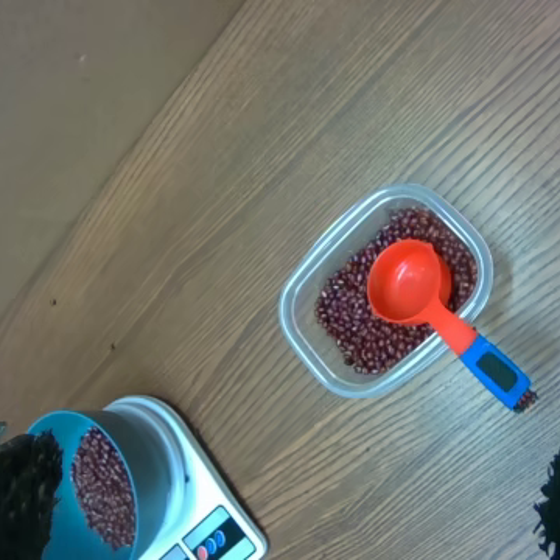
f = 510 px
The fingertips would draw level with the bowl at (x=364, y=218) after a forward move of 297 millimetres.
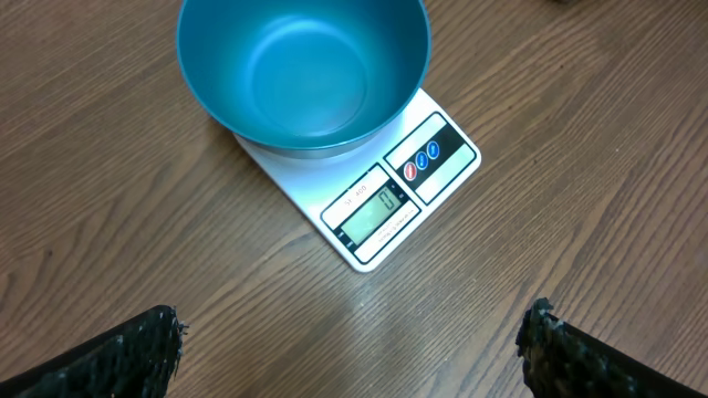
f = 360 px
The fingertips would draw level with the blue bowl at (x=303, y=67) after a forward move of 244 millimetres.
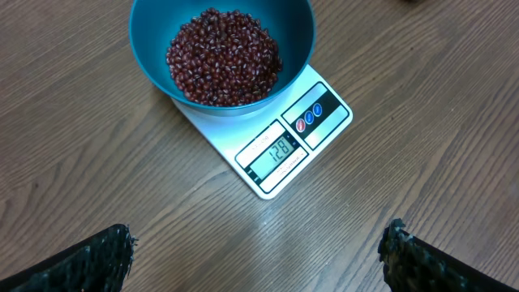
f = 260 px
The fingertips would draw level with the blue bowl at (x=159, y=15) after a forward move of 226 millimetres.
